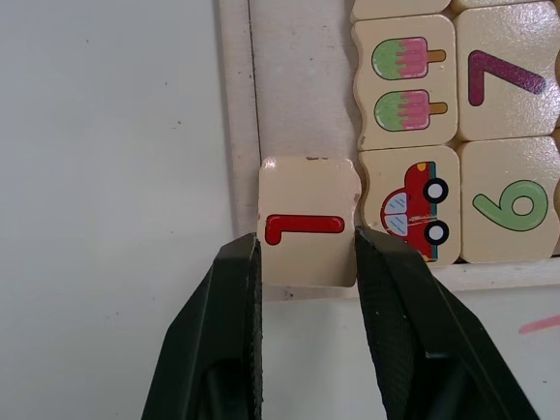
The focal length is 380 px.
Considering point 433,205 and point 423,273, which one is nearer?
point 423,273

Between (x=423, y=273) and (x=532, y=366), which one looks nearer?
(x=423, y=273)

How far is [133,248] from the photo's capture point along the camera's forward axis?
0.377 feet

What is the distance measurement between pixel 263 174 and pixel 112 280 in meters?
0.058

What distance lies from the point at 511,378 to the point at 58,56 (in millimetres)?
131

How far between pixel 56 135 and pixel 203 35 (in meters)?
0.052

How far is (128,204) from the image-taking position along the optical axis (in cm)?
11.3

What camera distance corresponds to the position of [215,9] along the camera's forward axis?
0.105 m

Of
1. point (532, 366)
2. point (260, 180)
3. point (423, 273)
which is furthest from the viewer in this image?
point (532, 366)

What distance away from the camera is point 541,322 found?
0.118 meters

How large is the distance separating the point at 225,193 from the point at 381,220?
0.046 meters

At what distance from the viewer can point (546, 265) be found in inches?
4.44

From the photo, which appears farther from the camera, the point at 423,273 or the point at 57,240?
the point at 57,240

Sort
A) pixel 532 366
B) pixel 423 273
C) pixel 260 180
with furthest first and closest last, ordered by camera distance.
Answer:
1. pixel 532 366
2. pixel 260 180
3. pixel 423 273

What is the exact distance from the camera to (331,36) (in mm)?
105

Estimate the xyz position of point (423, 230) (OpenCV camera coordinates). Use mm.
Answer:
(41, 6, 109)

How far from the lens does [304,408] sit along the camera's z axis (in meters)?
0.120

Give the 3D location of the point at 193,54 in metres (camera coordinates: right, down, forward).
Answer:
(-0.025, -0.044, 0.107)

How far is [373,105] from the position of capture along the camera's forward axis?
0.105m

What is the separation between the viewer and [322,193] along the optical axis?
0.099 m

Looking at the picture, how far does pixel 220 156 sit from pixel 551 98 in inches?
3.69

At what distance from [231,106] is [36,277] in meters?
0.080

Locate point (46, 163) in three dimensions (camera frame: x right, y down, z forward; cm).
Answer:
(-7.0, -1.4, 11.1)
